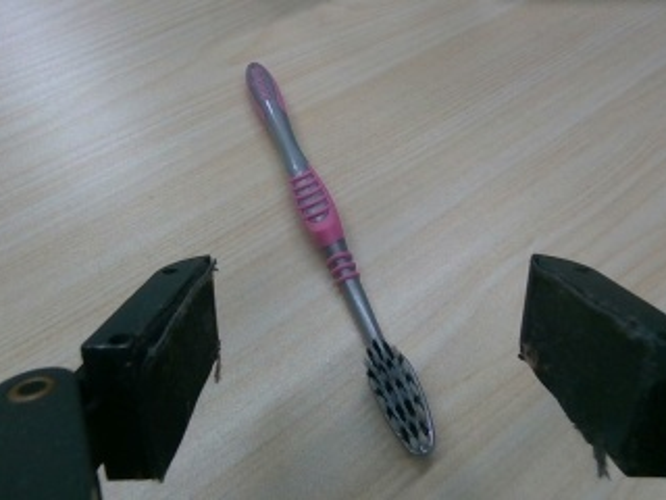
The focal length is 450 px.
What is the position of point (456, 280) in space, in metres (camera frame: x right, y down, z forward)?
(0.042, 0.010, 0.154)

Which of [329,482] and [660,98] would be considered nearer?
[329,482]

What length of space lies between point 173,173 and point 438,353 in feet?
0.409

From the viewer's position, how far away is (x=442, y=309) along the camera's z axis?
14.8cm

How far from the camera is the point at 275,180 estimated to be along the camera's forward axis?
18.2cm

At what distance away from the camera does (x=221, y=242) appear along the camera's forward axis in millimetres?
165

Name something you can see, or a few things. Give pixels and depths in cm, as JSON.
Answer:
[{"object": "toothbrush", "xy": [319, 209], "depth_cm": 16.4}]

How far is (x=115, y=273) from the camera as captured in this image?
0.519ft

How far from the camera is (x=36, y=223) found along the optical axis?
0.171 metres

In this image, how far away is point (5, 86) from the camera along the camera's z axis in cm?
22.1

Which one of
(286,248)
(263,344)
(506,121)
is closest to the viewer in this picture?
(263,344)

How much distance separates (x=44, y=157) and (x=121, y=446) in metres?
0.169

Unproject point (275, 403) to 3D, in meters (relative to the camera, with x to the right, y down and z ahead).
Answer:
(-0.017, 0.045, 0.132)

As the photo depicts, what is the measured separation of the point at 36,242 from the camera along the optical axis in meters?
0.166

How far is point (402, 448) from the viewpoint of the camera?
0.408 ft

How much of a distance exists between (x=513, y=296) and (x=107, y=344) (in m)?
0.126

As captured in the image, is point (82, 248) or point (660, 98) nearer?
point (82, 248)

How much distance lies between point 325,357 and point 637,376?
8.9 cm
